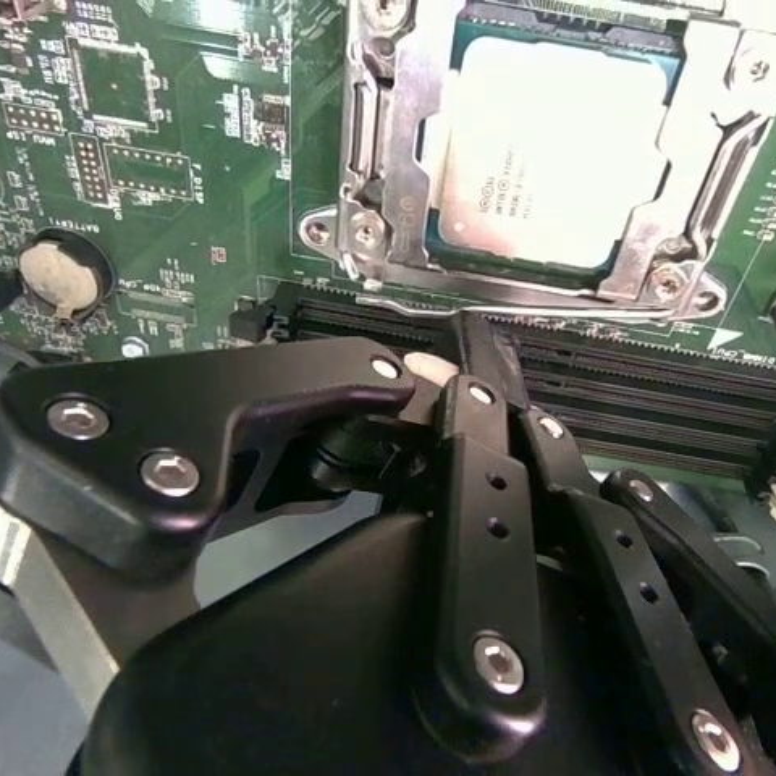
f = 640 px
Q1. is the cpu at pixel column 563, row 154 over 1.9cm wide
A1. Yes

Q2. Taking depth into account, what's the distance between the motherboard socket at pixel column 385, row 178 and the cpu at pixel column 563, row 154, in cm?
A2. 3.8cm

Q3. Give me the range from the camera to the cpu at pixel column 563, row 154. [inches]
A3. 5.1in

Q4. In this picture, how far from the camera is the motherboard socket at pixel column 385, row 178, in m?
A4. 0.138m

